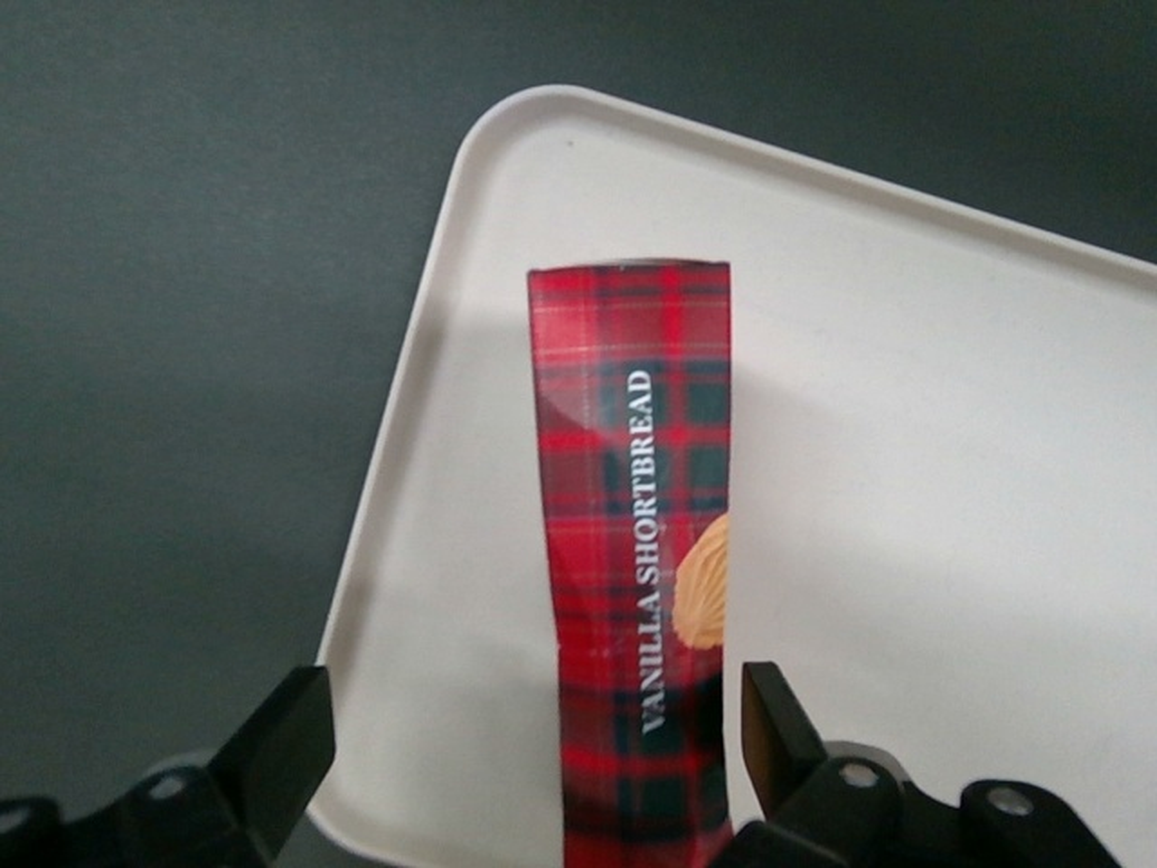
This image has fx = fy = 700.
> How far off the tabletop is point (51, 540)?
0.0 centimeters
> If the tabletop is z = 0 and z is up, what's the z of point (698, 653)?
11.0 centimeters
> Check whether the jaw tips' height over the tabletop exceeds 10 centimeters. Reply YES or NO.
NO
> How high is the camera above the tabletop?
23.8 centimeters
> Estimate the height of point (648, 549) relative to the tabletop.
11.1 centimeters
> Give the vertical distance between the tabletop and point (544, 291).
10.6 centimeters
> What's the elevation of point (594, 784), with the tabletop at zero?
11.1 centimeters
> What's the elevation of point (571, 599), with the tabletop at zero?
10.9 centimeters
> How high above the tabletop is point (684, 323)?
10.6 centimeters
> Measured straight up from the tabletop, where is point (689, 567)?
11.0 centimeters
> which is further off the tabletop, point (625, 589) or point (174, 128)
Point (625, 589)
